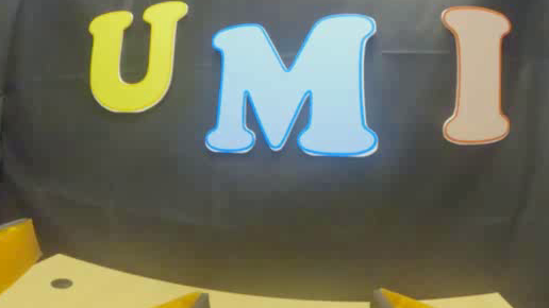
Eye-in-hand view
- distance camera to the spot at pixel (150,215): 76.0 cm
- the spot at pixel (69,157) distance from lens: 81.6 cm
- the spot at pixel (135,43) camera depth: 76.4 cm
